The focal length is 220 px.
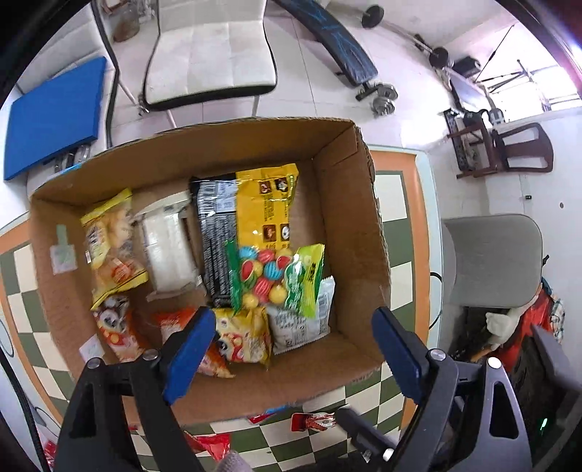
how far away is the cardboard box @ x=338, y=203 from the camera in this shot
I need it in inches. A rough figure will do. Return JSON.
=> {"estimate_in": 10}
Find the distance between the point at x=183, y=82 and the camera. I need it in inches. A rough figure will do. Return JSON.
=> {"estimate_in": 19}
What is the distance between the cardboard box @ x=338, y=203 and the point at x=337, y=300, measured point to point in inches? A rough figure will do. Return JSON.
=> {"estimate_in": 5}
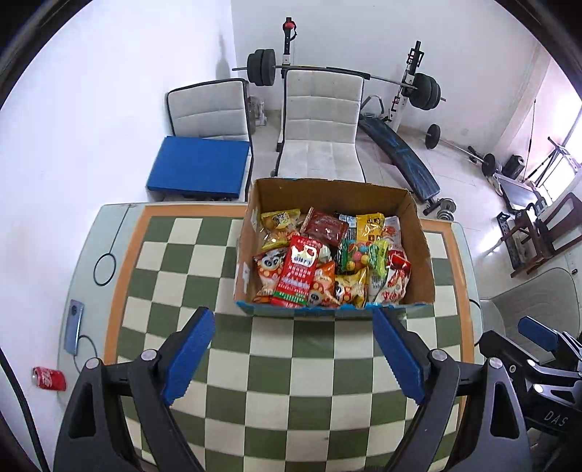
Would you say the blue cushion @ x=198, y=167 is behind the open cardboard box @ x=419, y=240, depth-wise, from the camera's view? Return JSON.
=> {"estimate": true}
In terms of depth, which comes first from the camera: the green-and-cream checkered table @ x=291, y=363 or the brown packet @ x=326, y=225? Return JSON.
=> {"estimate": "green-and-cream checkered table"}
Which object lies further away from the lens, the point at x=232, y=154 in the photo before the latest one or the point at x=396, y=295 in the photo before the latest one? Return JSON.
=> {"estimate": "point at x=396, y=295 in the photo before the latest one"}
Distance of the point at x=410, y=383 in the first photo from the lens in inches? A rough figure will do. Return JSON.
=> {"estimate_in": 3}
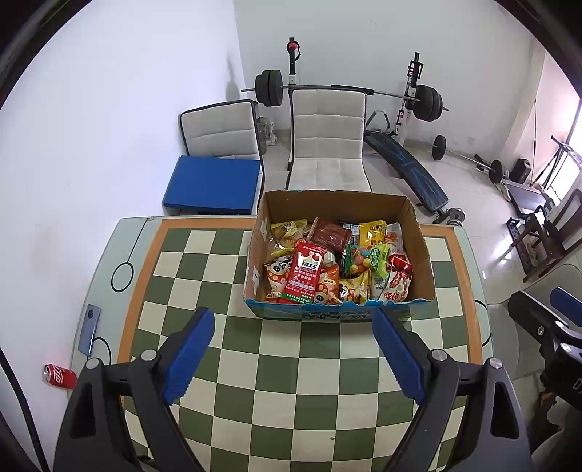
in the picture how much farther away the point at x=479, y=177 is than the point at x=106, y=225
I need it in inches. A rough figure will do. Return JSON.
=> {"estimate_in": 55}
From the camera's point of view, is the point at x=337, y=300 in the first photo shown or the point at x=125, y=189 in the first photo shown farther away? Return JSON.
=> {"estimate": "point at x=337, y=300 in the first photo shown"}
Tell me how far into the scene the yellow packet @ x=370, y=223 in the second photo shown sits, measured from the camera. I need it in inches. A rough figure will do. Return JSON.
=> {"estimate_in": 19}
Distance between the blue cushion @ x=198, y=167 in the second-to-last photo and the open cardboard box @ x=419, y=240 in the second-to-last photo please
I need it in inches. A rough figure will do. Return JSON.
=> {"estimate_in": 35}
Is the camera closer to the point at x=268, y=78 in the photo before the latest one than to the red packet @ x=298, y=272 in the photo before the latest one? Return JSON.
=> {"estimate": false}
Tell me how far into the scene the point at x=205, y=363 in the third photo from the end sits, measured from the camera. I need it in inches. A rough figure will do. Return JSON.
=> {"estimate_in": 8}
